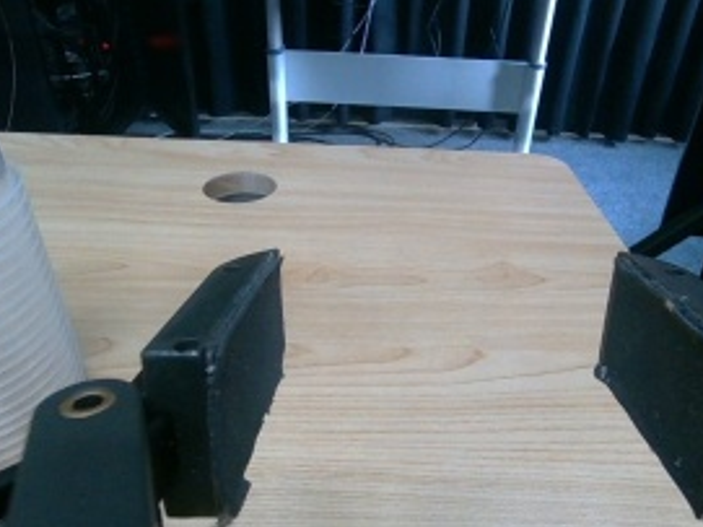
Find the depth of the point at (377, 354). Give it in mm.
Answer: about 256 mm
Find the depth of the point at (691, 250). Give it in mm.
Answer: about 1367 mm
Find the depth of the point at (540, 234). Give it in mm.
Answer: about 348 mm
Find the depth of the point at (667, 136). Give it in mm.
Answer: about 2113 mm
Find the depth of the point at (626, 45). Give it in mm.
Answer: about 1936 mm
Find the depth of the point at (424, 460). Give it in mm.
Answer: about 208 mm
